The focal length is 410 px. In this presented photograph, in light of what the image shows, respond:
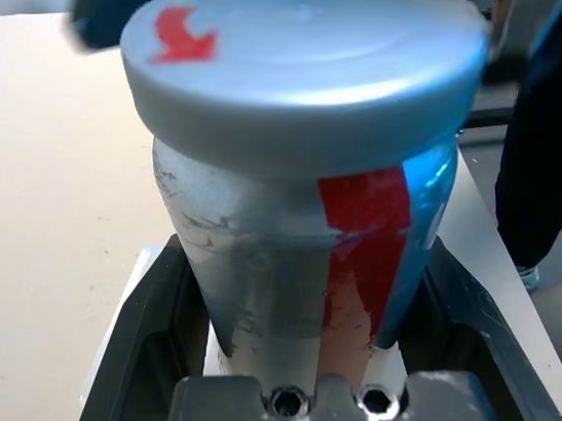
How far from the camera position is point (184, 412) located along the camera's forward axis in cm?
6.5

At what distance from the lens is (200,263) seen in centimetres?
8.0

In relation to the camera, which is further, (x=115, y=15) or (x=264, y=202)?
(x=115, y=15)

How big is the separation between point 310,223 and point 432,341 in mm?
47

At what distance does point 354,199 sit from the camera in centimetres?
6.4

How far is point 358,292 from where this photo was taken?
76mm

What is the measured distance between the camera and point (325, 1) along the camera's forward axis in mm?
71

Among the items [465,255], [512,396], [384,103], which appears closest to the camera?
[384,103]

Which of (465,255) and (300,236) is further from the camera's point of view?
(465,255)

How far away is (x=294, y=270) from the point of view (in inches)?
2.78

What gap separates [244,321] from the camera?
0.282ft

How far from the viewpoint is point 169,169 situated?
0.233 feet

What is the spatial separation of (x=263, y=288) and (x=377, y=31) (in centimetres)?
4.7

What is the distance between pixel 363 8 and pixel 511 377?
72 millimetres

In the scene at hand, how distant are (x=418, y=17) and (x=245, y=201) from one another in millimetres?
40

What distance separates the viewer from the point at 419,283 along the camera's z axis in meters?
0.10

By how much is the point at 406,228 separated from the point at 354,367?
0.05 m

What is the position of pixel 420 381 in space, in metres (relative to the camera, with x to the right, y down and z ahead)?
(0.024, 0.029, 0.069)

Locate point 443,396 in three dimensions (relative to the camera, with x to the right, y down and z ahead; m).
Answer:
(0.027, 0.031, 0.067)

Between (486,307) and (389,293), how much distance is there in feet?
0.08

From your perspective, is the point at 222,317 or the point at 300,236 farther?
the point at 222,317

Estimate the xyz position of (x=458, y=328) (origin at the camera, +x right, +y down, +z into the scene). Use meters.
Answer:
(0.037, 0.025, 0.086)

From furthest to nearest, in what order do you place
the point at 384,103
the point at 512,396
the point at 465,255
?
1. the point at 465,255
2. the point at 512,396
3. the point at 384,103
